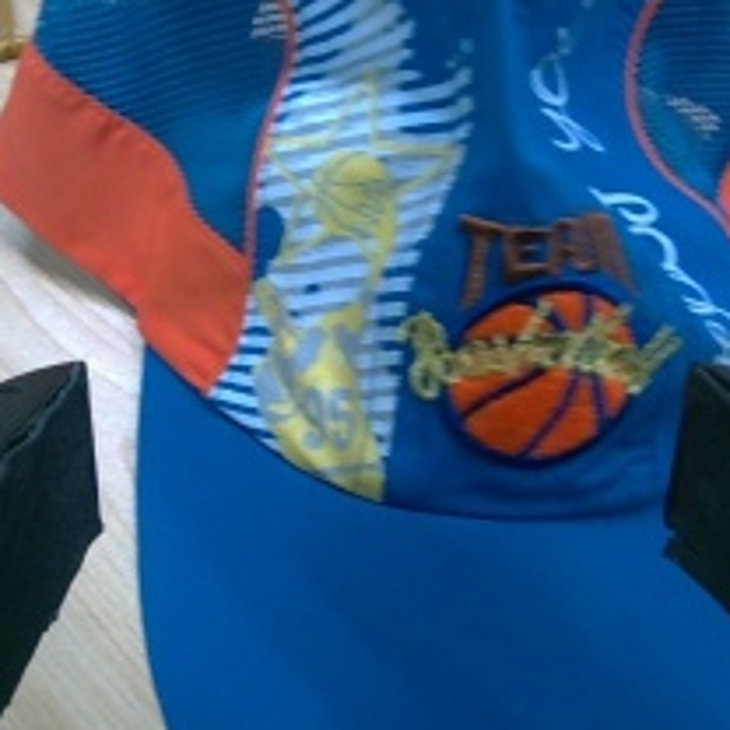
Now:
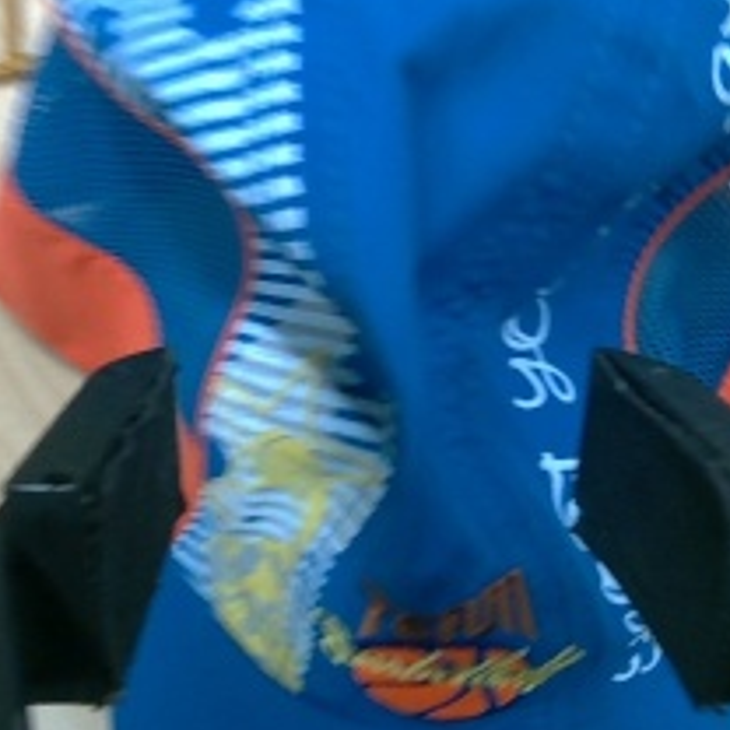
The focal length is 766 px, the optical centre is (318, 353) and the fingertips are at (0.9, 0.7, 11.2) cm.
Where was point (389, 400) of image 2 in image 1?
[457, 68]
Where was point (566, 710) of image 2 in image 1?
[669, 448]
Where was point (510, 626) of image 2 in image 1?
[610, 270]
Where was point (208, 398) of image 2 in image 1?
[263, 163]
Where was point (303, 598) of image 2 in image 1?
[379, 349]
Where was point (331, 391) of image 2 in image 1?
[393, 93]
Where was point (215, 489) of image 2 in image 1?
[271, 275]
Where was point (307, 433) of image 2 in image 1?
[372, 140]
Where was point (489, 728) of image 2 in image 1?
[594, 475]
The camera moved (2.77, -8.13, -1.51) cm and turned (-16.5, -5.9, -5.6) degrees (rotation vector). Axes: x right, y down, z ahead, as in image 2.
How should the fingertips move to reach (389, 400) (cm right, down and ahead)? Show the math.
Same point in image 1: (457, 68)
Lens distortion: small
Corrected for the turn = (457, 68) rotated by (16.5, 5.9, 5.6) degrees = (618, -212)
Disparity in y = -212 − 400 = -612 px
Pixels from centre = -212 − 353 = -565 px
Depth = (focal length × move down − pixels from centre × move ahead) ÷ disparity = (766 × (-8.13) − (-565) × (-1.51)) ÷ (-612) = (-6227.58 − 853.15) ÷ (-612) = -7080.73 ÷ (-612) = 11.6 cm
Right of the camera = (x − centre x) × depth ÷ focal length = (389 − 318) × 11.6 ÷ 766 = 1.1 cm
Down from the camera = (y − centre y) × depth ÷ focal length = (400 − 353) × 11.6 ÷ 766 = 0.7 cm
Offset = (right, down, depth) − fingertips = (1.1, 0.7, 11.6) − (0.9, 0.7, 11.2) = (0.2, 0.0, 0.4) cm
Is that point where the fingertips would close? yes
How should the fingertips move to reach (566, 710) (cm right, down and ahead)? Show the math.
Same point in image 1: (669, 448)
Lens distortion: small
Corrected for the turn = (669, 448) rotated by (16.5, 5.9, 5.6) degrees = (769, 265)
Disparity in y = 265 − 710 = -445 px
Pixels from centre = 265 − 353 = -88 px
Depth = (focal length × move down − pixels from centre × move ahead) ÷ disparity = (766 × (-8.13) − (-88) × (-1.51)) ÷ (-445) = (-6227.58 − 132.88) ÷ (-445) = -6360.46 ÷ (-445) = 14.3 cm
Right of the camera = (x − centre x) × depth ÷ focal length = (566 − 318) × 14.3 ÷ 766 = 4.6 cm
Down from the camera = (y − centre y) × depth ÷ focal length = (710 − 353) × 14.3 ÷ 766 = 6.7 cm
Offset = (right, down, depth) − fingertips = (4.6, 6.7, 14.3) − (0.9, 0.7, 11.2) = (3.7, 6.0, 3.1) cm
Is that point where the fingertips would close? no
